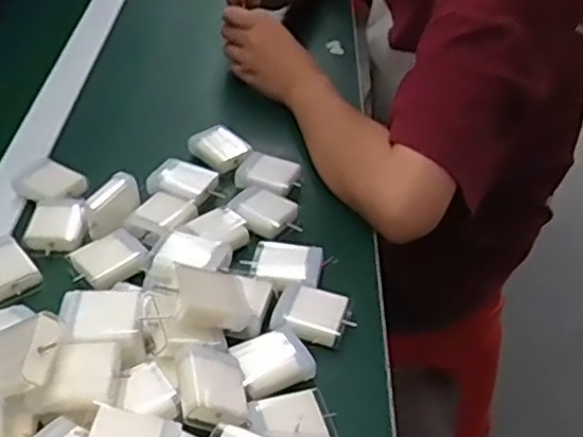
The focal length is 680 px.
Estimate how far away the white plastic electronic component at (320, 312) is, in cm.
48.9
